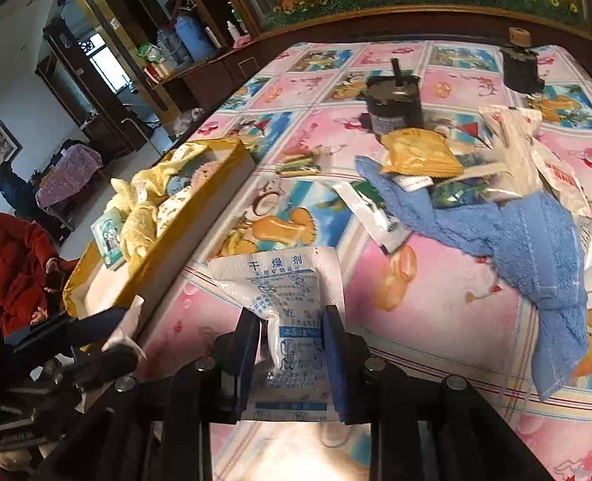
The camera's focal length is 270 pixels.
Prompt: Which one is more in the foreground, the spot at <383, 177> or the spot at <396, 392>?
Response: the spot at <396, 392>

Prompt: Going by depth from the camera, is the spot at <500, 261> the nearer one relative to the spot at <112, 67>? (Y/N)
Response: Y

Prompt: the depth at the spot at <399, 57>?
Response: roughly 40.2 centimetres

Prompt: Compute the depth of the spot at <399, 324> in camera coordinates.
Response: roughly 16.4 centimetres

Prompt: What's the distance from my viewpoint to the spot at <180, 461>?
Response: roughly 4.0 centimetres

